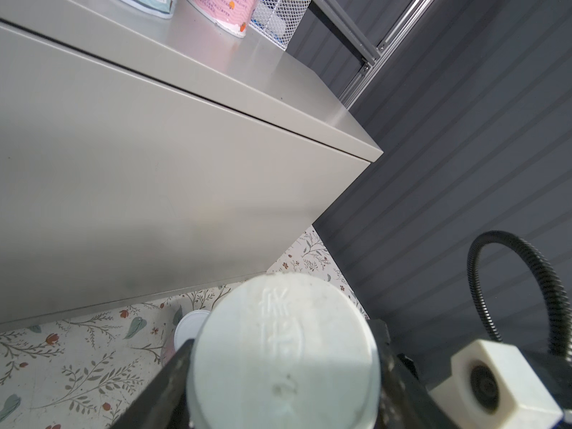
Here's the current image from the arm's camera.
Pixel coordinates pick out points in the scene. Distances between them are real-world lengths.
**What distance is there between the spot at pixel (x=265, y=238) and the spot at pixel (x=339, y=374)? No need to be exact.**
33 centimetres

**Quick check: how far is the spot at pixel (x=424, y=279) from the spot at pixel (x=328, y=162)? No need to be exact.**
51 centimetres

**Which sits in front relative to the camera, the spot at pixel (x=339, y=374) or the spot at pixel (x=265, y=238)?**
The spot at pixel (x=339, y=374)

**What depth would a depth sensor at the camera report for the spot at pixel (x=328, y=162)? No need to be exact.**
31 centimetres

**I'd like the distance from the camera to the spot at pixel (x=273, y=119). No need to be exact.**
22 centimetres

**in the picture how much farther away the spot at pixel (x=424, y=279) is than the spot at pixel (x=261, y=210)
No need to be exact.**
32 centimetres

**distance camera the spot at pixel (x=83, y=178)
No need to be exact.**
18 centimetres

